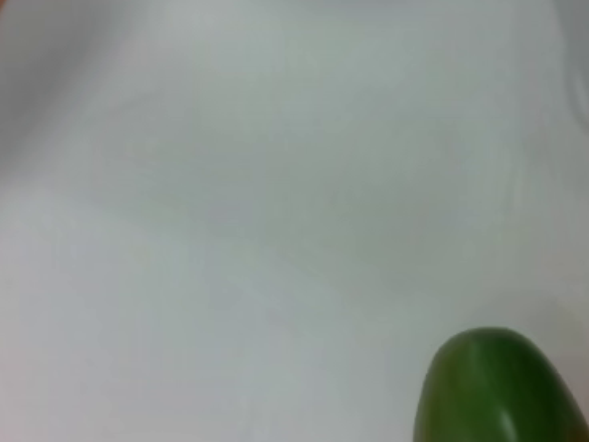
The 3D distance between the surface at column 540, row 117 and the surface at column 324, row 429 comes to 10.6 centimeters.
The z-distance from the camera to the surface at column 540, row 117 is 27.0 centimeters.
Measured in 3D, the distance from the surface at column 20, row 319 to the surface at column 277, row 353 is 6.5 centimeters.
The camera is separated from the surface at column 213, row 48 by 27.3 centimeters.
Measured from the camera, the surface at column 277, row 353 is 24.6 centimeters away.
In this image, the depth of the surface at column 324, row 429 is roughly 24.0 centimeters.
From the viewpoint of this photo, the surface at column 66, row 375 is 24.3 centimeters away.
